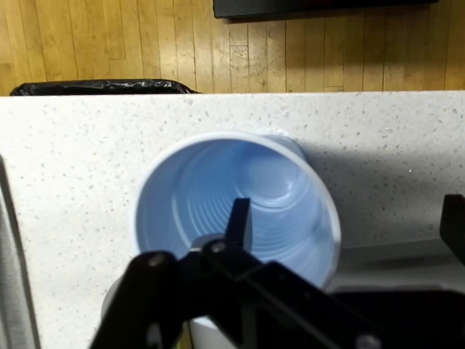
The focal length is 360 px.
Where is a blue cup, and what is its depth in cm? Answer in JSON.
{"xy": [222, 166], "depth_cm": 24.4}
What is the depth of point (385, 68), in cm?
100.0
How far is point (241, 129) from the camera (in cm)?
25.1
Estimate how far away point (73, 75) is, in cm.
111.8
